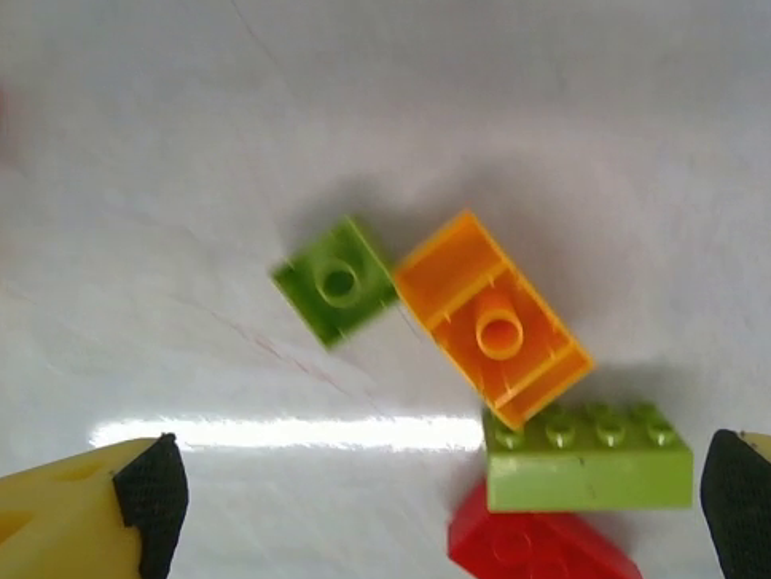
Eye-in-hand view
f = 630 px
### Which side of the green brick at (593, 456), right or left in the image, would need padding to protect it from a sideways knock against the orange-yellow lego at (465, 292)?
Left

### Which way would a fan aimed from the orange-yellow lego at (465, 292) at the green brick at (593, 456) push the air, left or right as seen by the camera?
Right

